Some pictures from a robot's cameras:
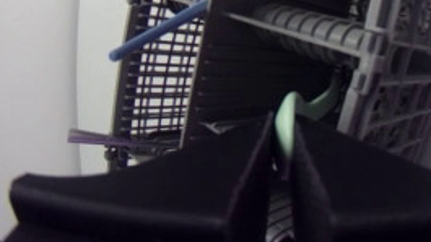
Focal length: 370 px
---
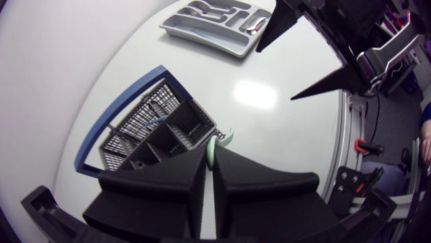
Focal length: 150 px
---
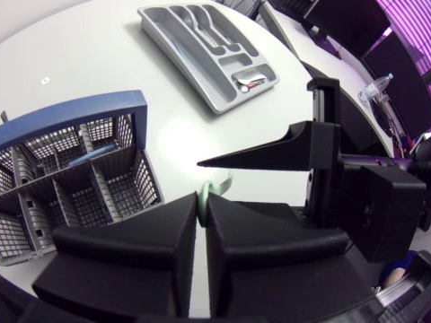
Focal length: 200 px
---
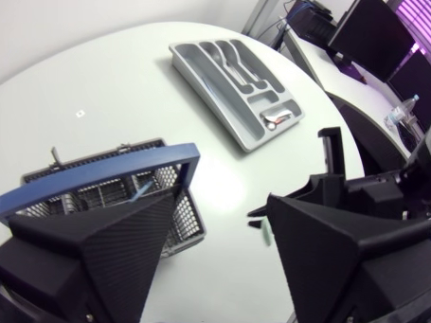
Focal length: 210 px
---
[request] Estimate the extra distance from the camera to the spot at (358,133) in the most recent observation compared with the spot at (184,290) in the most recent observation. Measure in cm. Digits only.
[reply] 164
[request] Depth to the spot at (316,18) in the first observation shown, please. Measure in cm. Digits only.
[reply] 14
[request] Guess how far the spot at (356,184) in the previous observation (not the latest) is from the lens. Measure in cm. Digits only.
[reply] 11
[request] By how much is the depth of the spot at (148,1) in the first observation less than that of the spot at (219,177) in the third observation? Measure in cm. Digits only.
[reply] 18
